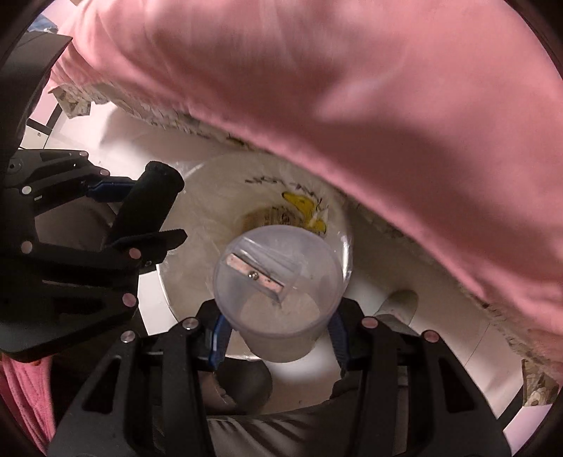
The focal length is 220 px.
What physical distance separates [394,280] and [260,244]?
0.489 metres

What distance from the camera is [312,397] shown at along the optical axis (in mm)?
463

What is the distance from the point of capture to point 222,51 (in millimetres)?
71

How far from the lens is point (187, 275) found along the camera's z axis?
301 mm

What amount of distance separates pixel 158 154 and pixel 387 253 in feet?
2.470

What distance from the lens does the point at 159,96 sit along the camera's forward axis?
0.130 metres

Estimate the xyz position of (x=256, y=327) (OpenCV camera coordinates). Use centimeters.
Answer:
(-0.8, 3.5, 7.2)

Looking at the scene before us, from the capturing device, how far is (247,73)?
0.081 m

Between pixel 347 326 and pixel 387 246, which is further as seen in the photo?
pixel 387 246

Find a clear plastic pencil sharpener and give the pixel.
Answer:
(278, 292)

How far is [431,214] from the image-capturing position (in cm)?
9.0

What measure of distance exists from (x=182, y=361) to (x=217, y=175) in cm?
26.8

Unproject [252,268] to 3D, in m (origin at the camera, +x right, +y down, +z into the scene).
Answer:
(-0.011, 0.015, 0.084)

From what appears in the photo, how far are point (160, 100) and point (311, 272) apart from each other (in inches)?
6.87

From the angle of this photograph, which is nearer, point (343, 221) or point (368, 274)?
point (343, 221)

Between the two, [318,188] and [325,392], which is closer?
[318,188]

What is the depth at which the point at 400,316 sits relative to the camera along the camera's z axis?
40.8cm

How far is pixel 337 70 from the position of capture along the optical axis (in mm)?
61
